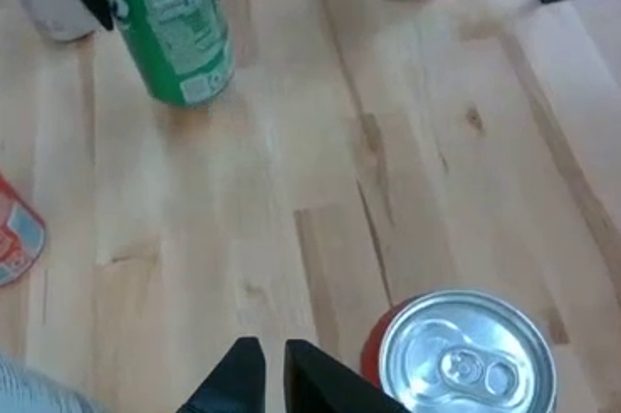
From the camera's view, is it untrue that the green Sprite can located at x=165, y=7 is not to the right of the red can located at x=457, y=355? -> no
With a gradient filter shading the upper part of the frame, which of the red can located at x=457, y=355 or the green Sprite can located at x=165, y=7 receives heavier shading? -> the green Sprite can
When the wrist drifts left in the image from above the green Sprite can located at x=165, y=7, is it going away from or toward the red can located at x=457, y=355? -> away from
Turn the image upside down: which of the red can located at x=457, y=355 or the green Sprite can located at x=165, y=7 would now appear lower? -> the green Sprite can
